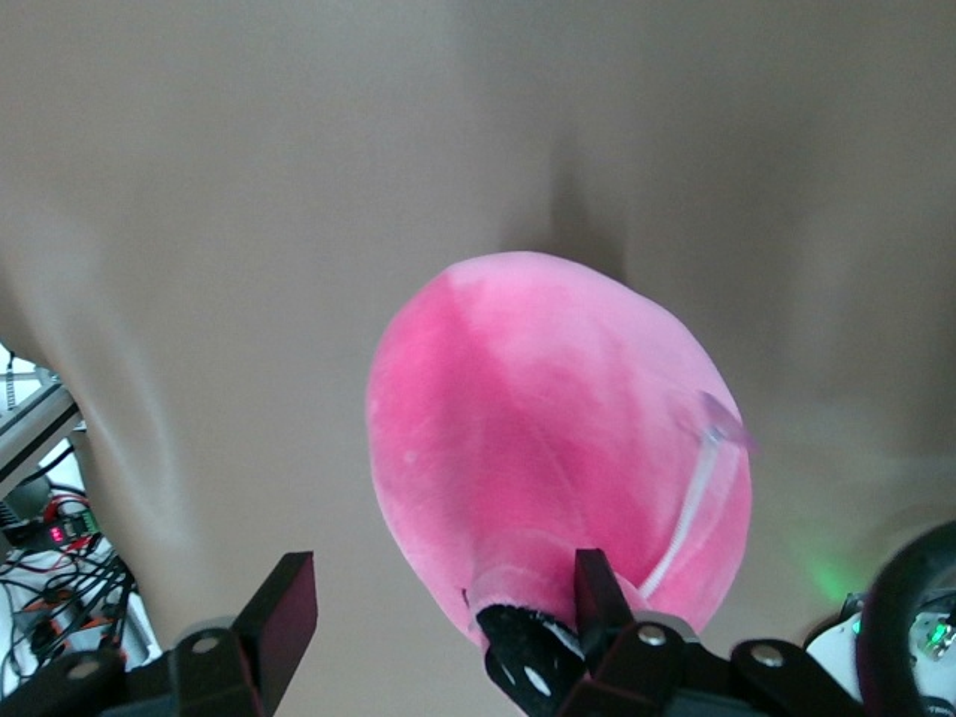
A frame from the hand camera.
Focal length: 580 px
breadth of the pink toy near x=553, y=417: 0.127m
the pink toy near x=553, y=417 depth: 0.185m
